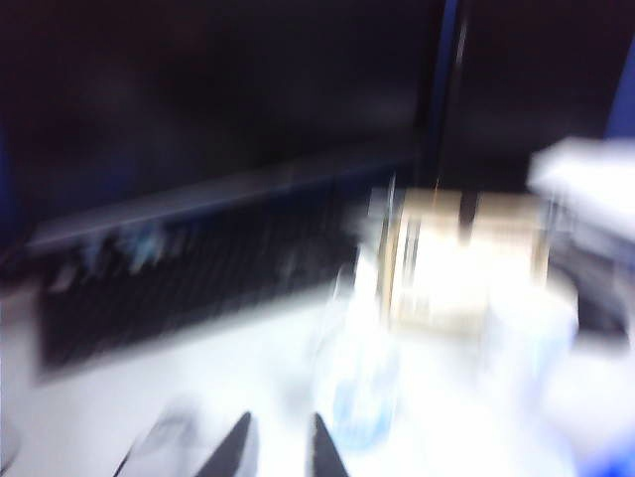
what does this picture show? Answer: a blurry shot from a gripper's camera of a bright white surface with a few pale or see-through objects on it and dark panels behind.
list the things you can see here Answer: white surface, clear bottle-like object, tan-framed boxy object, whitish rounded object, long dark object, dark panels, dark gripper tips
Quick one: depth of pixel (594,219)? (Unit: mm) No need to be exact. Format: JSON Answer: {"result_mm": 674}
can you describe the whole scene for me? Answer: it's a very blurry, overexposed view of a white surface with a clear bottle-like object, a pale boxy thing with a tan frame, and a whitish rounded object near the right. behind them is a long dark shape and a big dark panel with some blue at its edge. two dark gripper tips poke in at the bottom.
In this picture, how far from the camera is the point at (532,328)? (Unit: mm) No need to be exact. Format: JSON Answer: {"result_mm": 419}
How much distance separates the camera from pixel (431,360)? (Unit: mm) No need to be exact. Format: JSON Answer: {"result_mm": 541}
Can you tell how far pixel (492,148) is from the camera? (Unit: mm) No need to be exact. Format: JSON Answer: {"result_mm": 815}
